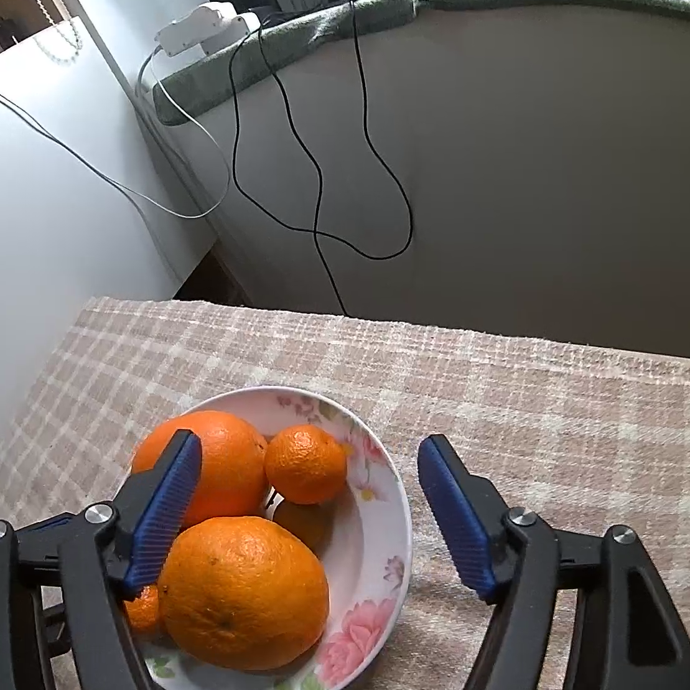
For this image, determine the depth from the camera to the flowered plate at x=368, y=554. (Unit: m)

0.148

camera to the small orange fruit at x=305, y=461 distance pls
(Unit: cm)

15.7

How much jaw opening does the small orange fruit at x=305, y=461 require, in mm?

36

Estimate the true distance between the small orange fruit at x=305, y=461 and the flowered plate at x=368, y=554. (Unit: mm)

51

